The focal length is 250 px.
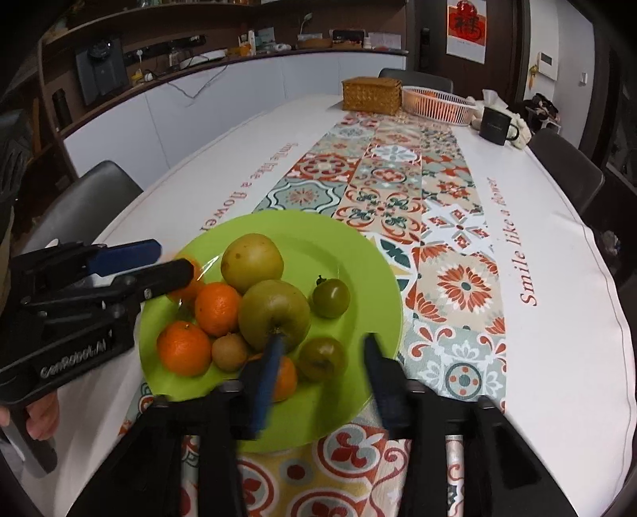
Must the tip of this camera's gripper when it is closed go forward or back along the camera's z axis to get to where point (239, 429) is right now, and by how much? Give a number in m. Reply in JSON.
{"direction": "back", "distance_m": 0.068}

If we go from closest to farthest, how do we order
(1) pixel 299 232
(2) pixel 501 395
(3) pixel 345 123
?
1. (2) pixel 501 395
2. (1) pixel 299 232
3. (3) pixel 345 123

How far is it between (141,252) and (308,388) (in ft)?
0.502

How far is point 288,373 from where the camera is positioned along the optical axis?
0.441 feet

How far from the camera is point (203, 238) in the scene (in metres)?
0.232

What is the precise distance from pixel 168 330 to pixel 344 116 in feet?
2.121

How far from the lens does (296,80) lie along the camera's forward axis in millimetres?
1387

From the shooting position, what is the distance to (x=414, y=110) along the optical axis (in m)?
0.583

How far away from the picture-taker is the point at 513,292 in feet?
0.639

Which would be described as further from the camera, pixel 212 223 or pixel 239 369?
pixel 212 223

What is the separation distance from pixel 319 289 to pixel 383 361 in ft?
0.298

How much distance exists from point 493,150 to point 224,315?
0.671 metres

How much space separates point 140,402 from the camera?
14.4cm

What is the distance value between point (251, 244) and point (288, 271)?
0.164 feet

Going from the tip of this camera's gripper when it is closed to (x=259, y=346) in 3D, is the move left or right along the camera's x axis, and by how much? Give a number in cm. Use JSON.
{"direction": "left", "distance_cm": 4.1}

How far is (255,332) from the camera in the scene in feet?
0.474

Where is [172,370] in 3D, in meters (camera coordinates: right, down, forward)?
(-0.103, 0.066, 0.137)

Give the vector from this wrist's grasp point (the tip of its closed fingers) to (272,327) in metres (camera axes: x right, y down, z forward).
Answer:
(-0.031, -0.004, 0.015)

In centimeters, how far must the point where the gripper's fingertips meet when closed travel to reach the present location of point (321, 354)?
1.4

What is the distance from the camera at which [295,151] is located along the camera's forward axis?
405mm

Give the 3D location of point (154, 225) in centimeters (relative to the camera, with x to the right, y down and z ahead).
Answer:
(-24.8, -7.1, 29.7)

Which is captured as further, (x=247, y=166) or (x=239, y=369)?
(x=247, y=166)

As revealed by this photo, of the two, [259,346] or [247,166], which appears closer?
[259,346]

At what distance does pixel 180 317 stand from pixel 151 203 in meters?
0.288

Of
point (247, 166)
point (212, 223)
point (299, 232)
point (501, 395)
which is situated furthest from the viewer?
point (247, 166)

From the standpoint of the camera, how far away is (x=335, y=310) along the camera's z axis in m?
0.175

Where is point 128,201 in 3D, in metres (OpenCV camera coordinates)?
(-0.403, -0.150, 0.377)
